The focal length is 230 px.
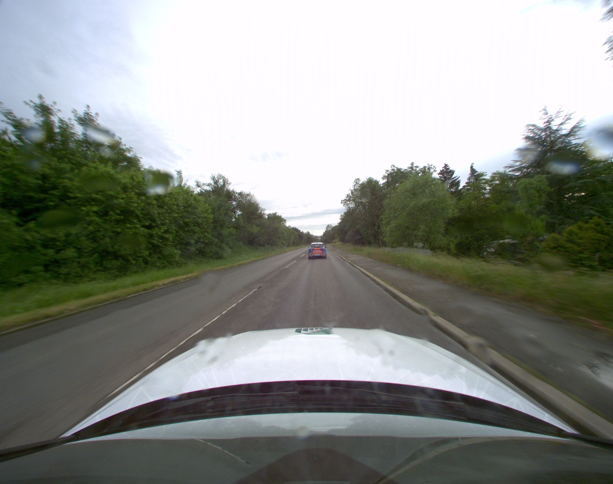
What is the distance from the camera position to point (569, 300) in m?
4.00

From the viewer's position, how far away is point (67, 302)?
7551mm

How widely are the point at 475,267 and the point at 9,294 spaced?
14.4m

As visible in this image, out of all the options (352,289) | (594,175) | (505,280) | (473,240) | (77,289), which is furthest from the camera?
(594,175)

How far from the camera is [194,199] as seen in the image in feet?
65.2

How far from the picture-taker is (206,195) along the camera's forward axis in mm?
24876

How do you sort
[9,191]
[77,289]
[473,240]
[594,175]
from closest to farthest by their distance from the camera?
[77,289] → [9,191] → [473,240] → [594,175]

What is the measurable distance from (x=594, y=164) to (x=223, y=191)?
122 ft

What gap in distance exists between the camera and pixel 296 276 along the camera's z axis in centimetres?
1020

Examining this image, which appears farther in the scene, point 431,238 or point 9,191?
point 431,238

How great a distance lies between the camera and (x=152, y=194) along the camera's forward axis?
1401 centimetres

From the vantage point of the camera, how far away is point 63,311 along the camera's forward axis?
19.2 feet

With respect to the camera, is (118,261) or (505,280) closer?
(505,280)

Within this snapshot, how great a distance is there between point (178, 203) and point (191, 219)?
5.28 ft

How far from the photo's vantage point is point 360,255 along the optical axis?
2192cm

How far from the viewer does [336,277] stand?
382 inches

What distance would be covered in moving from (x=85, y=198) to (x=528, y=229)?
30.2m

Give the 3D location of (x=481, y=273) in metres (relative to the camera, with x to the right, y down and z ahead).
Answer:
(4.60, 0.86, 6.18)

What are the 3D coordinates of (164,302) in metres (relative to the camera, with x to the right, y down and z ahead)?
(-4.23, 1.75, 6.61)

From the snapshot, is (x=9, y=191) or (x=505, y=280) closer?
(x=505, y=280)

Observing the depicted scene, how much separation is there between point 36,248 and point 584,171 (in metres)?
34.0

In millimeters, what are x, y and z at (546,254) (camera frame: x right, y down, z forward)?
(16592, 947, 16139)

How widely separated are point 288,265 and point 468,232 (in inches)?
511
